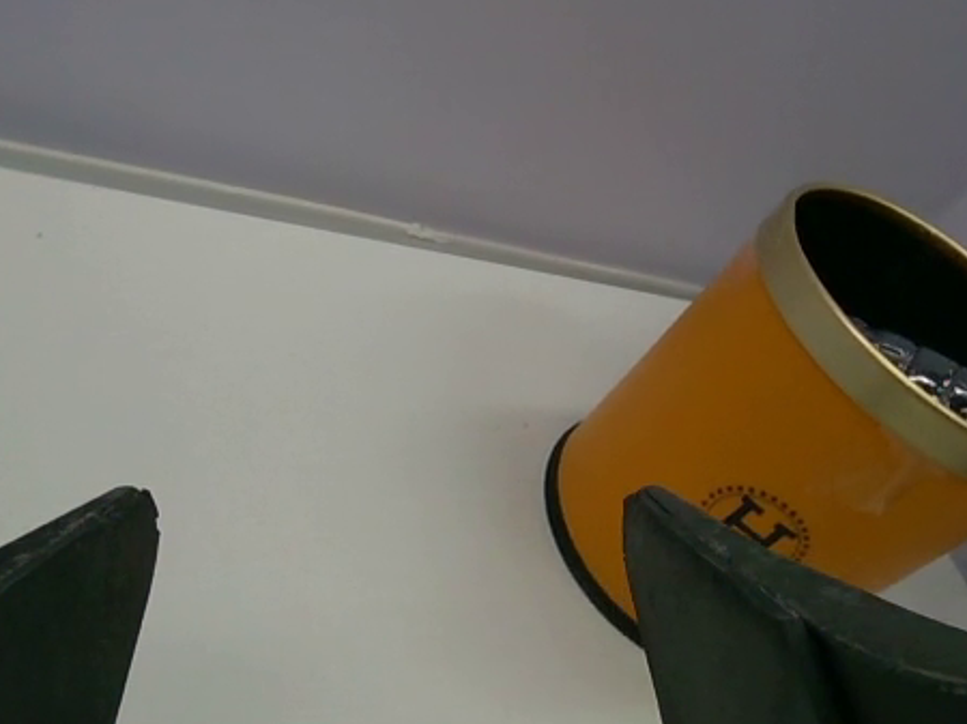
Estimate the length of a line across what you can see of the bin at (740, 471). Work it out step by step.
Physical size ≈ 19.1 cm
Opposite edges: (674, 327), (925, 561)
Size in the image = sqrt((925 - 674)^2 + (561 - 327)^2) = 343 px
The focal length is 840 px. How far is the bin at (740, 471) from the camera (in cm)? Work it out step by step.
Depth = focal length * physical size / size in the image = 840 * 19.1 / 343 = 46.8 cm
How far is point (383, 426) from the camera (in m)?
0.595
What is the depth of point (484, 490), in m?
0.596
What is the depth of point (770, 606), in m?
0.089
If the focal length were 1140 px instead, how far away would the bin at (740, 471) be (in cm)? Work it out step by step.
Depth = focal length * physical size / size in the image = 1140 * 19.1 / 343 = 63.5 cm
